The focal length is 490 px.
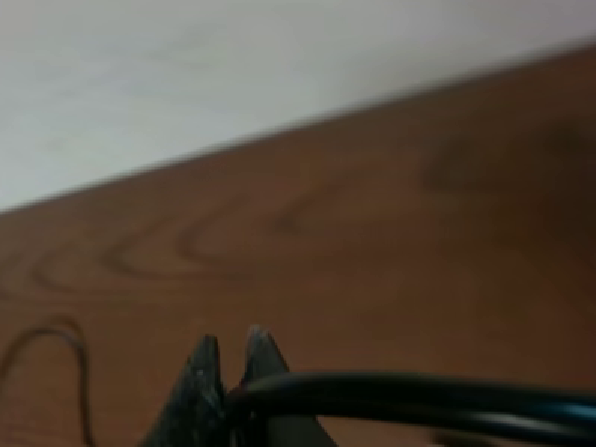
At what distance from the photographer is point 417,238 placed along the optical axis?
410mm

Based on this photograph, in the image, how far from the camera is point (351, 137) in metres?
0.471

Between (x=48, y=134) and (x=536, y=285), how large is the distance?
465 millimetres

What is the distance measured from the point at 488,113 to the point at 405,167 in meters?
0.080

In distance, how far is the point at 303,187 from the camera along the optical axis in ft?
1.531

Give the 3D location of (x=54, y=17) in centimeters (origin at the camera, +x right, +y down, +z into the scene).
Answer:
(-19.7, -16.8, 36.6)

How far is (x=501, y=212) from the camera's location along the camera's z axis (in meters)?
0.396

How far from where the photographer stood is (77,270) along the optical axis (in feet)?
1.709

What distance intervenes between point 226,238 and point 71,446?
0.794 ft

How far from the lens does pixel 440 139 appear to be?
1.446ft

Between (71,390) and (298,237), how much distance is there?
27.0 centimetres

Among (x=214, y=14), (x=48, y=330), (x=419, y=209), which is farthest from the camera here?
(x=48, y=330)

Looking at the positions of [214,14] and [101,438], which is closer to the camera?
[214,14]

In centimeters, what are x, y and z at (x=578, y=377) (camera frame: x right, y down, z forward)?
(17.3, 9.6, 33.8)

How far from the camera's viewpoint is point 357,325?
39.5cm

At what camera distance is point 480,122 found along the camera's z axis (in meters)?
0.434

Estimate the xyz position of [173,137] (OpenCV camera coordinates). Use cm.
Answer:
(-13.2, -9.1, 50.4)

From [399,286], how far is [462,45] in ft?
0.693

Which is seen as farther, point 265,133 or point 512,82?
point 265,133

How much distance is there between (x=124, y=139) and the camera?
19.74 inches

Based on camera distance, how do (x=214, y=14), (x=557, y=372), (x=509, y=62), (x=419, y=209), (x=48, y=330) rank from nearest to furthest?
1. (x=557, y=372)
2. (x=214, y=14)
3. (x=419, y=209)
4. (x=509, y=62)
5. (x=48, y=330)

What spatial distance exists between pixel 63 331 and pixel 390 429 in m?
0.340

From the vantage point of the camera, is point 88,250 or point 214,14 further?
point 88,250
